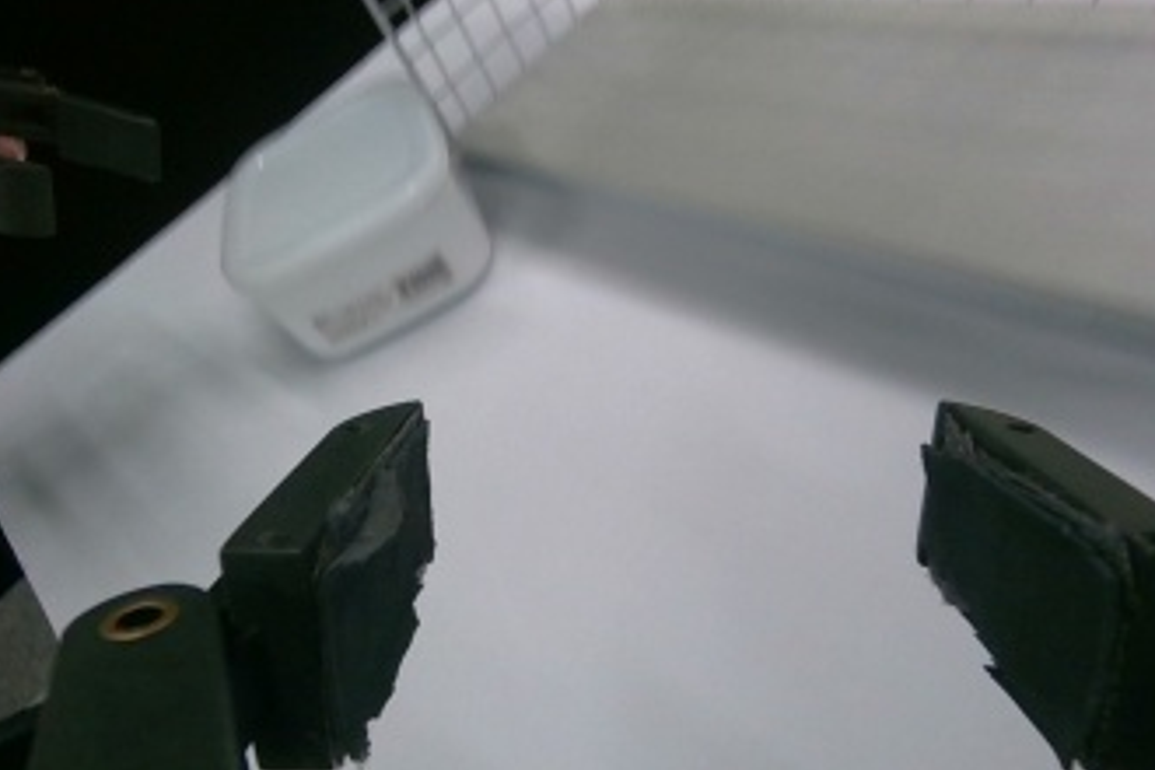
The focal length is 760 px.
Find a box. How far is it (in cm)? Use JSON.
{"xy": [351, 236], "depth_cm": 31.9}
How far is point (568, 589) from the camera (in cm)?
25.5
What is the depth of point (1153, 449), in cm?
21.5
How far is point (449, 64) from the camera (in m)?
0.518
